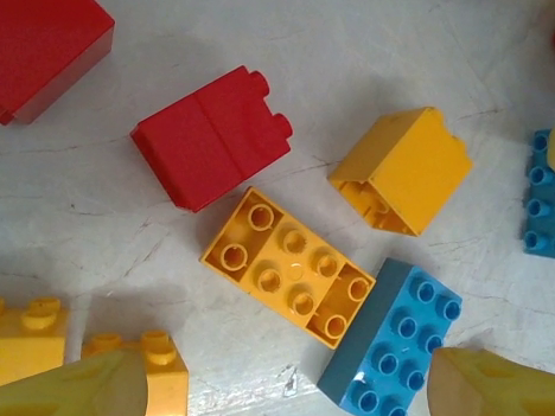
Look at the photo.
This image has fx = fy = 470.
**I'm curious, is the orange brick located at (287,266) wider than 20 millimetres?
(A) Yes
(B) No**
A

**Image-space vertical direction needed to move the blue eight-stud brick located at (393,346) onto the orange brick located at (287,266): up or down?
(A) up
(B) down**
A

**in this photo, which way does the blue eight-stud brick located at (393,346) have to slide to end up at the orange brick located at (287,266): right or left?
(A) left
(B) right**
A

